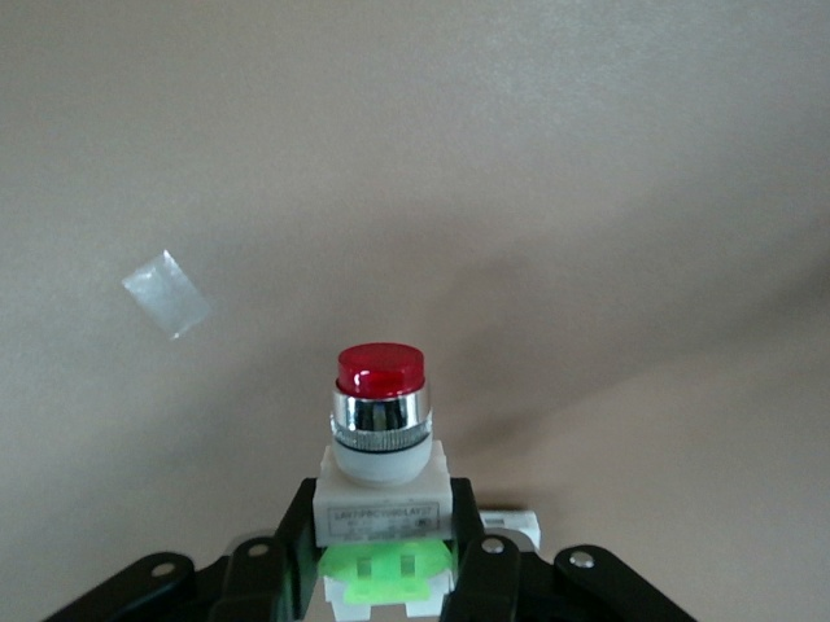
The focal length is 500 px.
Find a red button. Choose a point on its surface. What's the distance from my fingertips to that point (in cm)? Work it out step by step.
Where the fingertips would meet: pixel (387, 506), depth ~ 16.4 cm
Red button: pixel (372, 369), depth ~ 12.8 cm
Ahead = object depth - fingertip depth = 12.8 - 16.4 = -3.6 cm
Right of the fingertips ~ -0.1 cm
Down from the fingertips ~ -4.9 cm
Straight-line distance = sqrt(ahead**2 + right**2 + down**2) = sqrt((-3.6)**2 + (-0.1)**2 + (-4.9)**2) = 6.1 cm
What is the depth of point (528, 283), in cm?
19.8
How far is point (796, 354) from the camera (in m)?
0.206
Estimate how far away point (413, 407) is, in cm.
13.2
